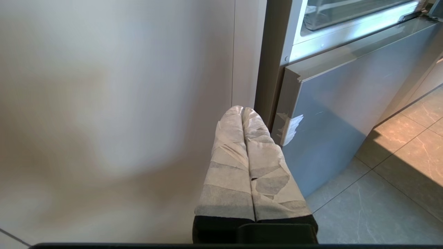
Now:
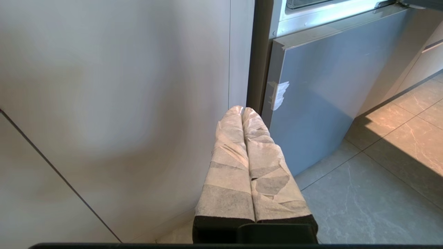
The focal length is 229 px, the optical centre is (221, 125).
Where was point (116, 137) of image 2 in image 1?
[92, 192]
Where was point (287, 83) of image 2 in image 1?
[301, 116]
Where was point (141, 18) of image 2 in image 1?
[116, 54]
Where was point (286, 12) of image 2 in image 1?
[302, 34]
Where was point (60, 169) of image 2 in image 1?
[17, 237]
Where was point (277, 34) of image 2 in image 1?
[290, 59]
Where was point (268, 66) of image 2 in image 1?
[277, 95]
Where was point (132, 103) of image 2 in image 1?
[111, 153]
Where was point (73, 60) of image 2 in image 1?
[20, 114]
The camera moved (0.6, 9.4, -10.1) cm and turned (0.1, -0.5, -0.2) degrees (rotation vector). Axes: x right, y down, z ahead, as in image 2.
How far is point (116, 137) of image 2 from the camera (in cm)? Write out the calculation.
Same point in image 1: (92, 192)
Lens distortion: small
With the camera's turn undone = (92, 192) rotated by (-0.1, 0.5, 0.2) degrees = (94, 192)
Parallax in y = 192 − 137 = 55 px
Pixels from centre = 192 − 125 = 67 px
Depth = (focal length × move down − pixels from centre × move ahead) ÷ parallax = (229 × 9.4 − 67 × (-10.1)) ÷ 55 = (2152.6 − (-676.7)) ÷ 55 = 2829.3 ÷ 55 = 51.4 cm
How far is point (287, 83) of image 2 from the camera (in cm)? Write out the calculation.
Same point in image 1: (301, 116)
Lens distortion: small
With the camera's turn undone = (301, 116) rotated by (-0.1, 0.5, 0.2) degrees = (303, 117)
Parallax in y = 117 − 83 = 34 px
Pixels from centre = 117 − 125 = -8 px
Depth = (focal length × move down − pixels from centre × move ahead) ÷ parallax = (229 × 9.4 − (-8) × (-10.1)) ÷ 34 = (2152.6 − 80.8) ÷ 34 = 2071.8 ÷ 34 = 60.9 cm
